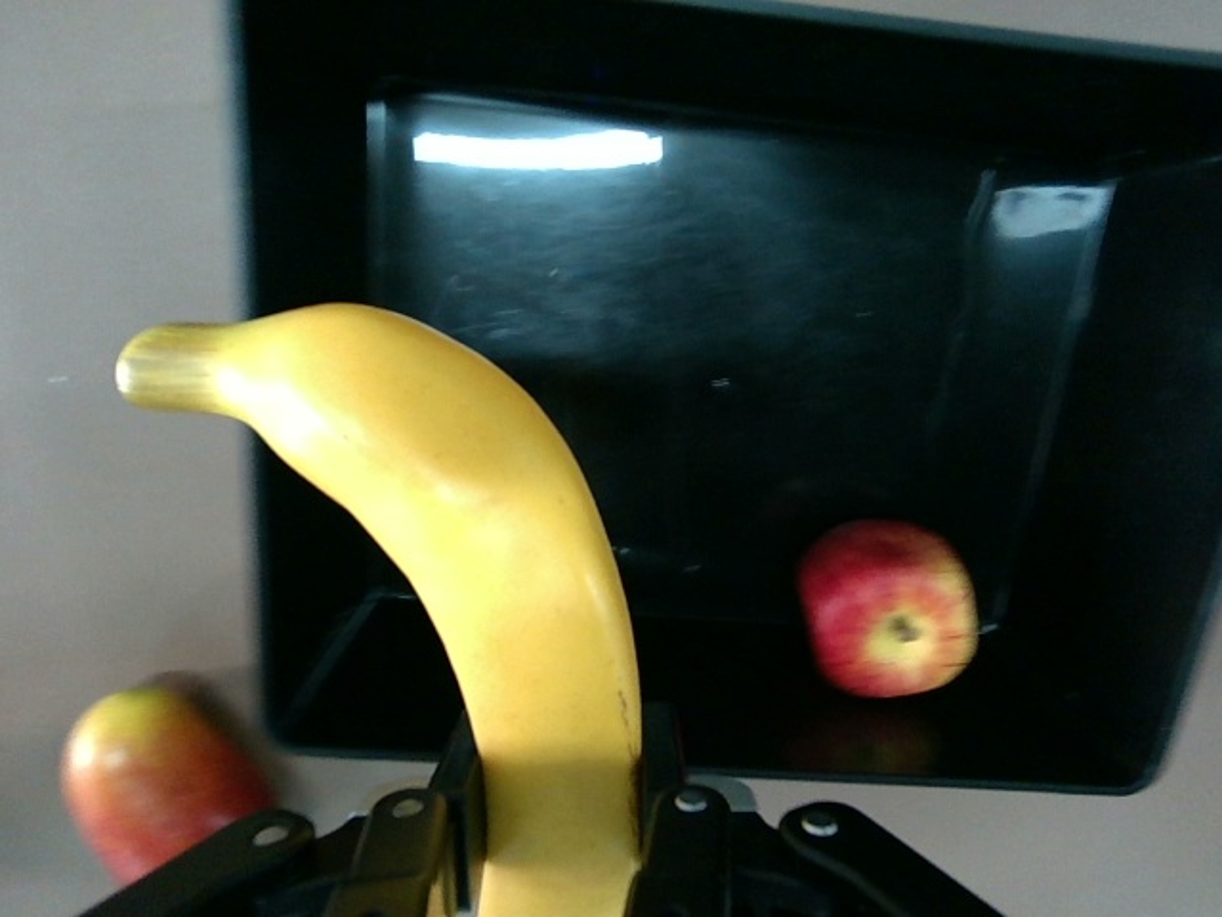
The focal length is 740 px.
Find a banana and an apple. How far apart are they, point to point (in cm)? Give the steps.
Banana: at (375, 405), depth ≈ 12.0 cm
Apple: at (884, 587), depth ≈ 30.2 cm
Difference in the image plane ≈ 16.0 cm
Depth difference = 30.2 - 12.0 = 18.2 cm
Total distance = sqrt(difference in the image plane^2 + depth difference^2) = sqrt(16.0^2 + 18.2^2) = 24.2 cm
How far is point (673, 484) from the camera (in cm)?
33.0
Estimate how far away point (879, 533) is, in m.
0.317
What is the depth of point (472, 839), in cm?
13.0
